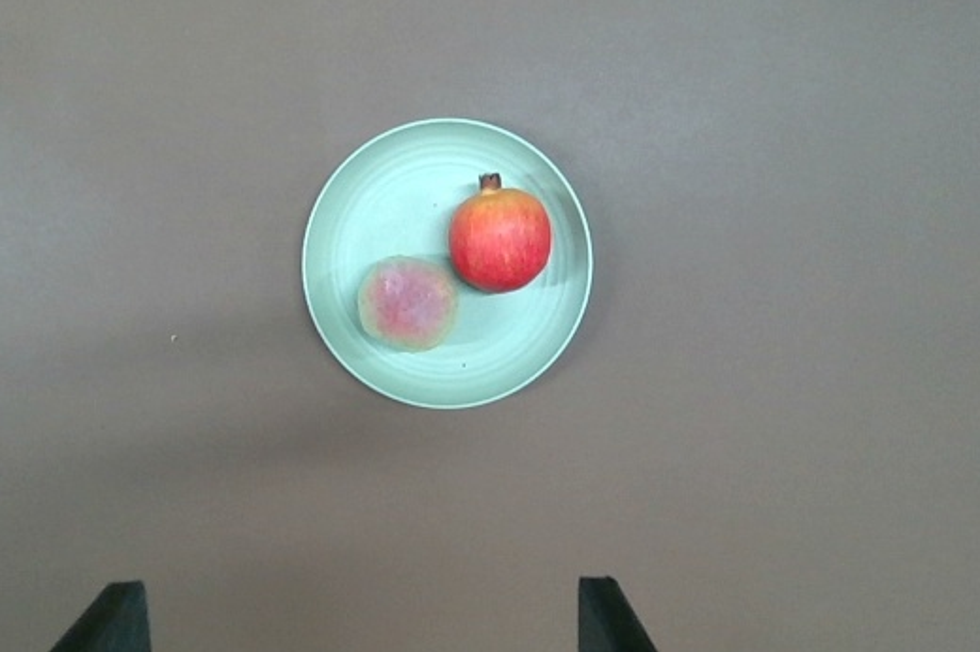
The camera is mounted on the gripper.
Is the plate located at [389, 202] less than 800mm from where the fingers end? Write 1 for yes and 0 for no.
1

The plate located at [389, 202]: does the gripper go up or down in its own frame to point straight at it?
up

